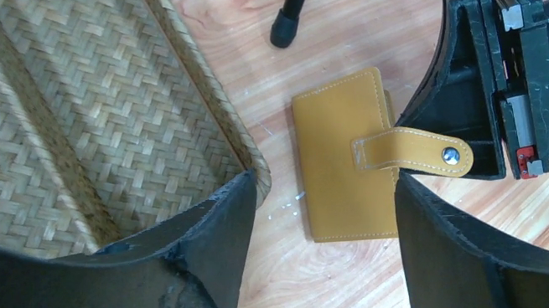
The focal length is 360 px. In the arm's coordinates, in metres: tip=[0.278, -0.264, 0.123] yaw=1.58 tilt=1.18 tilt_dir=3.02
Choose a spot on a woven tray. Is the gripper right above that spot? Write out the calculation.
Woven tray: pixel (109, 139)
Spot straight below the gripper: (277, 204)
Error right in the image ≈ -0.109 m
Error up in the image ≈ 0.035 m
Image right, in the arm's axes = (cos(yaw), sin(yaw)) = (cos(1.58), sin(1.58)) = (-0.009, 1.000)
Image up, in the arm's axes = (-sin(yaw), cos(yaw)) = (-1.000, -0.009)
Move = error right · image right + error up · image up = -0.109 · (-0.009, 1.000) + 0.035 · (-1.000, -0.009) = (-0.034, -0.109) m
Target = tip + move = (0.278, -0.264) + (-0.034, -0.109) = (0.244, -0.373) m
Length of the move = √((-0.034)² + (-0.109)²) = 0.114 m
Lined up (within 0.02 m)? 0.114 ≥ 0.02, so no
